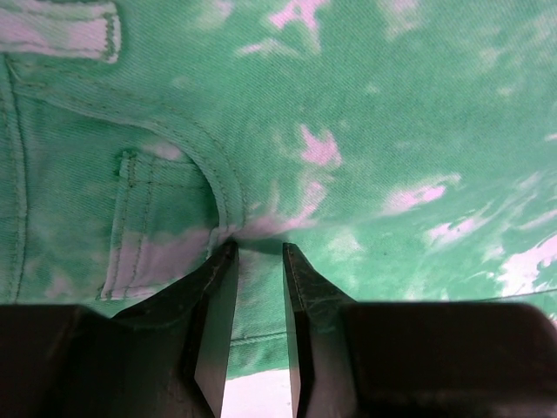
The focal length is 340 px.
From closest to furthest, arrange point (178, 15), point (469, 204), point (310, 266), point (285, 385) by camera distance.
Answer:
point (178, 15) → point (310, 266) → point (469, 204) → point (285, 385)

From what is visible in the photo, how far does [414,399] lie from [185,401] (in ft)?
0.200

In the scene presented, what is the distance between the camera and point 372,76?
4.07 inches

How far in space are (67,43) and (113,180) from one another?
38mm

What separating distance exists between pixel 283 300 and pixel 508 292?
182mm

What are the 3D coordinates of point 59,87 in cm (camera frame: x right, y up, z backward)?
(-5.5, 3.2, -8.8)

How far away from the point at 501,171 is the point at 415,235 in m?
0.046

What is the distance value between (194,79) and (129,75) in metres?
0.017

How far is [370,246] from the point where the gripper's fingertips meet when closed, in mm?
54

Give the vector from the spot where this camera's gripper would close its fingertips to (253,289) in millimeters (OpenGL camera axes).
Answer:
(-3, -17, 0)

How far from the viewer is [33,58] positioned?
8.4 centimetres

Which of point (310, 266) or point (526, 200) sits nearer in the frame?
point (310, 266)

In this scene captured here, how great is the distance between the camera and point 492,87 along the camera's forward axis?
0.376 feet

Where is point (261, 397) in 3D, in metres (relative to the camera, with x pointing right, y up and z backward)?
(-0.007, -0.129, -0.236)

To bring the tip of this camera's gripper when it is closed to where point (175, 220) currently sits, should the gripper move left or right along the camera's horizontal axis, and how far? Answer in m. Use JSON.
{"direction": "left", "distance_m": 0.028}

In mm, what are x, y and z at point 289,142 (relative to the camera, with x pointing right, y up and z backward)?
(6, 23, -110)

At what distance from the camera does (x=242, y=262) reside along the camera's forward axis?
14.0 centimetres

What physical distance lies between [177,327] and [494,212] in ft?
0.558

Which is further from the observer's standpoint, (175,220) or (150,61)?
(175,220)

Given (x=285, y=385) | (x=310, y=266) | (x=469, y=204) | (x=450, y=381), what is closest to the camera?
(x=450, y=381)

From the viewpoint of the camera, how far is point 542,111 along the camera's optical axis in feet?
0.403

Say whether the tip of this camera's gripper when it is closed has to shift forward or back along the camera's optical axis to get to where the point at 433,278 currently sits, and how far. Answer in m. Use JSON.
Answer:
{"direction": "forward", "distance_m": 0.050}

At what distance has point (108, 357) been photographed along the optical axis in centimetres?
4.4

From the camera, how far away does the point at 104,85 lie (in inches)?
3.56

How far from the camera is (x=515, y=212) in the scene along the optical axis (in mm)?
176

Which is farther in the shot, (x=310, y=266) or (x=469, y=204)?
(x=469, y=204)

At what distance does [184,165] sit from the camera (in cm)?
10.7
